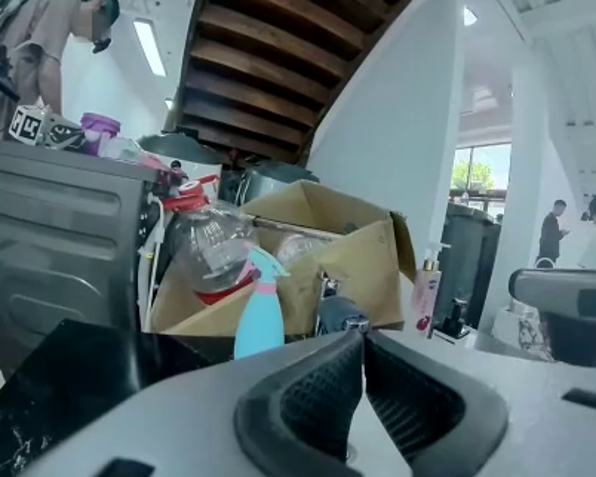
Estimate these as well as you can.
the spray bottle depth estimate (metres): 0.35
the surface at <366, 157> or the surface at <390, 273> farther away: surface at <366, 157>
